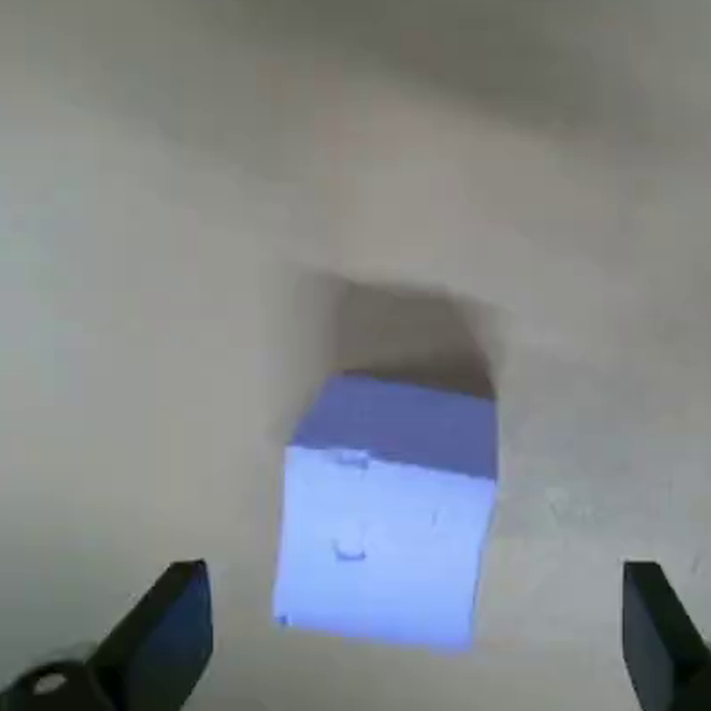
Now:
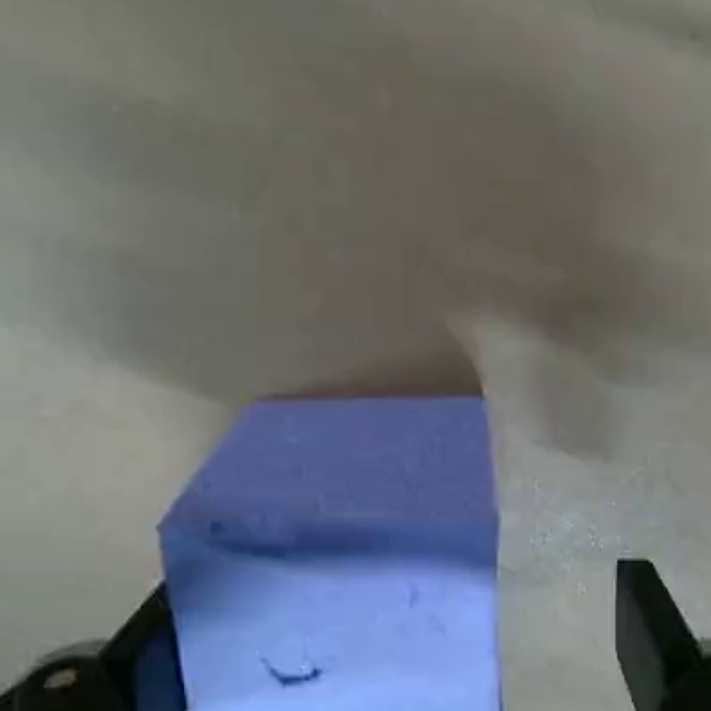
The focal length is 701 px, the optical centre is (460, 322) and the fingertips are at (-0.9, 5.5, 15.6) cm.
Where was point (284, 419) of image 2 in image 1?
[362, 389]
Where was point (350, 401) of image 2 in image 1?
[407, 386]
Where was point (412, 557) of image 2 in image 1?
[435, 494]
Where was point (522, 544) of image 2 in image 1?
[512, 504]
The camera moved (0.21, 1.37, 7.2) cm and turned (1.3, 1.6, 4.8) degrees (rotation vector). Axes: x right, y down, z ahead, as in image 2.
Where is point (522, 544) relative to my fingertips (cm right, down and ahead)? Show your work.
In image 1: (512, 504)
Lens distortion: small, but the point shifts too little to triangulate reliably
Depth ≈ 18.9 cm
Right of the camera = (x - centre x) * depth / focal length = (522 - 460) * 18.9 / 701 = 1.7 cm
Down from the camera = (y - centre y) * depth / focal length = (544 - 322) * 18.9 / 701 = 6.0 cm
Offset = (right, down, depth) - fingertips = (1.7, 6.0, 18.9) - (-0.9, 5.5, 15.6) = (2.6, 0.5, 3.3) cm
Between the fingers? no
